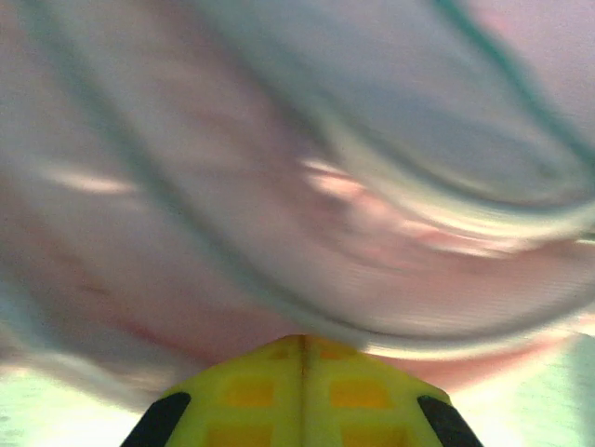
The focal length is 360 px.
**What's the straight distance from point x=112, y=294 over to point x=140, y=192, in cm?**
Approximately 4.5 centimetres.

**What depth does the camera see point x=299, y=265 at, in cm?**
It's roughly 16.6 centimetres from the lens.

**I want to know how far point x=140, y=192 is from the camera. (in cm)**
It's about 15.4 centimetres away.

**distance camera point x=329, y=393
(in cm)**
Maybe 6.8 centimetres.

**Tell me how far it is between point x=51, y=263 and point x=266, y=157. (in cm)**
About 9.9 centimetres apart.

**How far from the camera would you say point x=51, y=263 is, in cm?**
Approximately 14.6 centimetres.

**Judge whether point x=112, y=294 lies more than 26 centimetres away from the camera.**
No.

